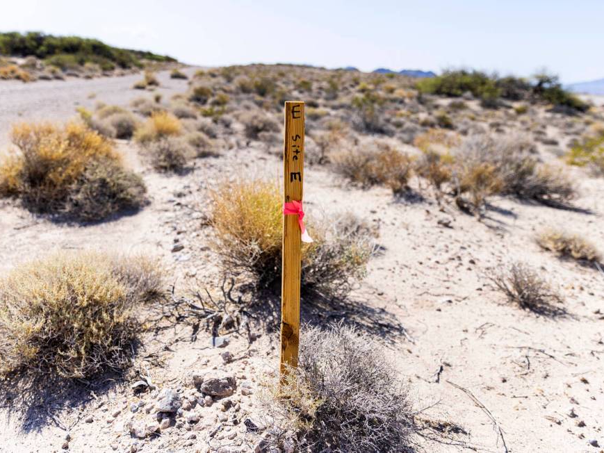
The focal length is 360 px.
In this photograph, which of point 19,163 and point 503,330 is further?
point 19,163

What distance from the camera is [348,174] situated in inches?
309

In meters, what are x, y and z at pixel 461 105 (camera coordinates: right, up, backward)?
(9.82, 7.45, -22.37)

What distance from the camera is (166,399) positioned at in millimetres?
2312

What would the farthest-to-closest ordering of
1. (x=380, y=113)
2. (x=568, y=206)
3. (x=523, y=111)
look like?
1. (x=523, y=111)
2. (x=380, y=113)
3. (x=568, y=206)

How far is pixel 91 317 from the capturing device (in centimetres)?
265

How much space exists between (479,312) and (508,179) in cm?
520

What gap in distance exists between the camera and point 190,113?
41.5ft

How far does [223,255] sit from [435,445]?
7.58 ft

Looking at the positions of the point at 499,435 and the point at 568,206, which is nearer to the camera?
the point at 499,435

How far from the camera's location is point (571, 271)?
16.7 feet

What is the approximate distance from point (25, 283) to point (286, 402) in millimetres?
2044

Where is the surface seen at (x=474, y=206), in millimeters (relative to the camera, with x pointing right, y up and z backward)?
(3183, 366, -6728)

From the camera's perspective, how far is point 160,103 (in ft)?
51.9

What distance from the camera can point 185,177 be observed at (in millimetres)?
6973

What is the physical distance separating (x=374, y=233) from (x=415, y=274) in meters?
0.98

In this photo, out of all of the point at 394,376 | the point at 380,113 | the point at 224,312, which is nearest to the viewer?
the point at 394,376

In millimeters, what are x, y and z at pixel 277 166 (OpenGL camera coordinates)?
(-541, 1338, -8110)

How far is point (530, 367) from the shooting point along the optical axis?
3.16m

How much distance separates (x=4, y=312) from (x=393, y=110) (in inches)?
747

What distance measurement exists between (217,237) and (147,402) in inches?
65.7

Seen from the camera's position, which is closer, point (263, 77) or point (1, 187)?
point (1, 187)

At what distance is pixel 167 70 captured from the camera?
40.1 meters
